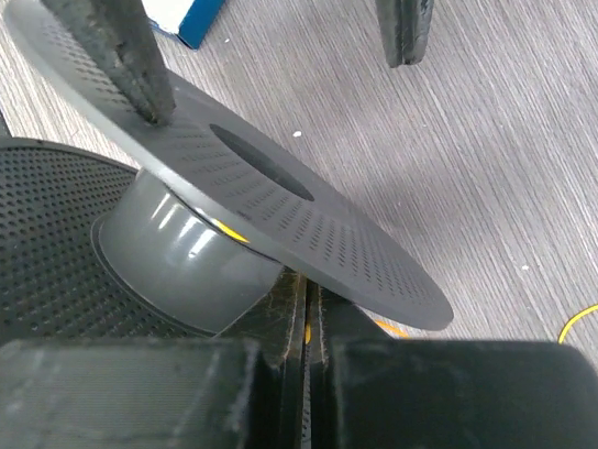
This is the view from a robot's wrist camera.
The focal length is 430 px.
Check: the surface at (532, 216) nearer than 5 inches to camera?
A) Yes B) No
B)
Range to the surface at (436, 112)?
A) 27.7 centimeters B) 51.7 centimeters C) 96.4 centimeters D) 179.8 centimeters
A)
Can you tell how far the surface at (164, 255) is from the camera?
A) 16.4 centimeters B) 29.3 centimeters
A)
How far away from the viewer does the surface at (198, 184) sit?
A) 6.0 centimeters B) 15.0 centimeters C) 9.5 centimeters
C)
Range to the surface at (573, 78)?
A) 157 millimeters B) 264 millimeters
B)
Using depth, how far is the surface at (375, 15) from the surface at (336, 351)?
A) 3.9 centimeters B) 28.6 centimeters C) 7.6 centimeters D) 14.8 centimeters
B)
